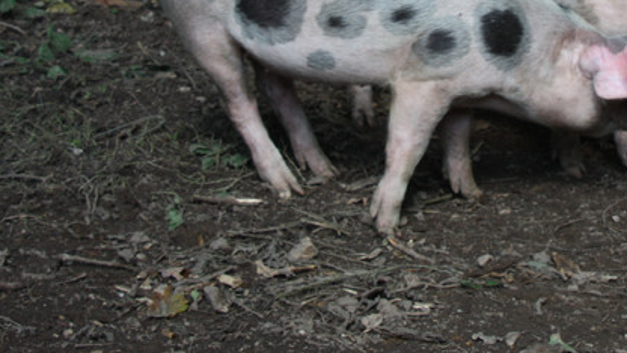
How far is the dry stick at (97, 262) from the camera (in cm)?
369.1
